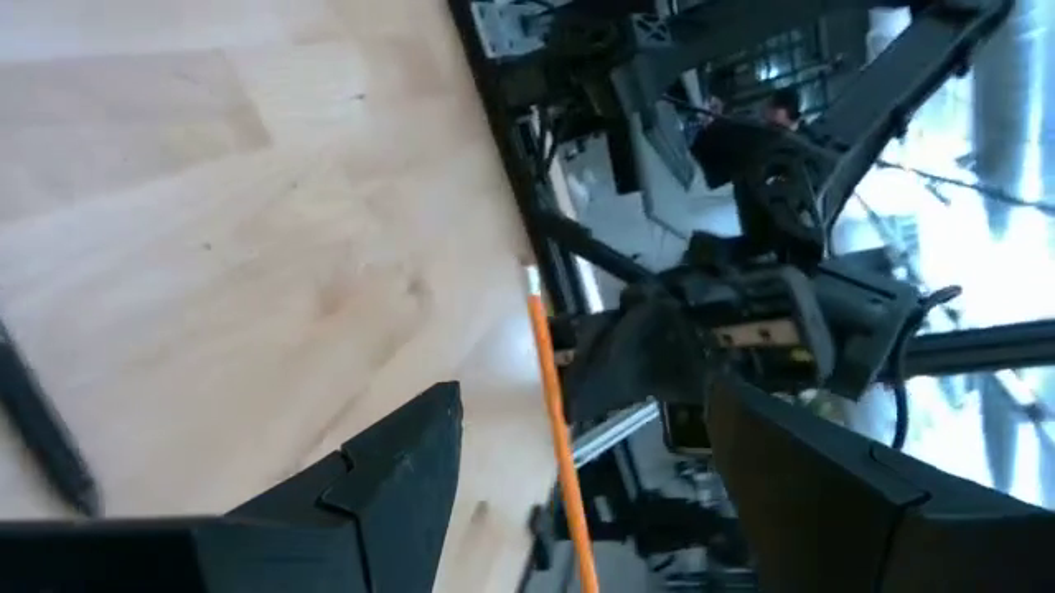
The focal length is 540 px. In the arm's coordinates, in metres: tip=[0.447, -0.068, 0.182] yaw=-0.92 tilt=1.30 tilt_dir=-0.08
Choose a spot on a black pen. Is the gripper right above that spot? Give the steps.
Black pen: pixel (35, 419)
Spot straight below the gripper: (65, 454)
Gap right in the image: about -0.011 m
Gap up in the image: about 0.008 m
Image right, in the arm's axes = (cos(yaw), sin(yaw)) = (cos(-0.92), sin(-0.92)) = (0.606, -0.796)
Image up, in the arm's axes = (-sin(yaw), cos(yaw)) = (0.796, 0.606)
Move = gap right * image right + gap up * image up = -0.011 * (0.606, -0.796) + 0.008 * (0.796, 0.606) = (0.000, 0.014) m
Goal = tip + move = (0.447, -0.068) + (0.000, 0.014) = (0.447, -0.054) m
Length of the move = sqrt(0.000^2 + 0.014^2) = 0.014 m
Lined up (within 0.02 m)? 0.014 < 0.02, so yes
